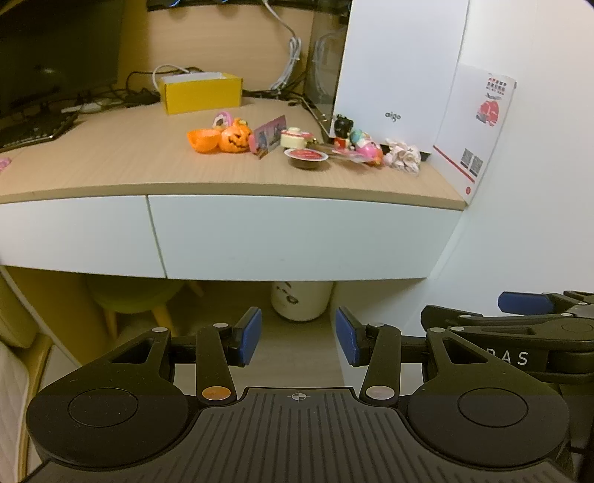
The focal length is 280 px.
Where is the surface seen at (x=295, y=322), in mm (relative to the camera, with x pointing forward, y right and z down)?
(1116, -19, 306)

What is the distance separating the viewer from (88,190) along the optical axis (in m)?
0.32

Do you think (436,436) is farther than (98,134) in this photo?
No

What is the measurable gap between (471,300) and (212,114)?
71.9 centimetres

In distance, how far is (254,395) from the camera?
0.197ft

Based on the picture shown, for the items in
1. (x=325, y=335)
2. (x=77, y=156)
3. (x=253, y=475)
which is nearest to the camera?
(x=253, y=475)

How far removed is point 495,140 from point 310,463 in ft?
1.72

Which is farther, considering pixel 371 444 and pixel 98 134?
pixel 98 134

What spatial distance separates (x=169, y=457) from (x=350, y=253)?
46.4 cm

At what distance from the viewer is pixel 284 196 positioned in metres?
0.40

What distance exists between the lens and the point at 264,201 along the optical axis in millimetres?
401

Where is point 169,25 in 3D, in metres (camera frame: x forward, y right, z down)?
(0.604, -0.420, -0.717)

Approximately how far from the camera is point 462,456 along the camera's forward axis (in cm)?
3.5

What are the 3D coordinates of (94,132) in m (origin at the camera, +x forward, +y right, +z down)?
(0.506, -0.514, -0.289)

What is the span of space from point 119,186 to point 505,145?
2.062 feet

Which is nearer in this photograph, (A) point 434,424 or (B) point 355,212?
(A) point 434,424

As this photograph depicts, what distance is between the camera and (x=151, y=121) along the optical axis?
1.833 feet

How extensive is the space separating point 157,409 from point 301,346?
1.04 metres

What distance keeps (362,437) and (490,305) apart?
1.578ft

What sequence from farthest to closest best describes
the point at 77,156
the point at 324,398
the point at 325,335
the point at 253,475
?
the point at 325,335, the point at 77,156, the point at 324,398, the point at 253,475

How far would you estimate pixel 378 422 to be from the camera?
0.05 meters

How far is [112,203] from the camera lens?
13.80 inches

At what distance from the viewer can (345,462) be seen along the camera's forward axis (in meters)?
0.04
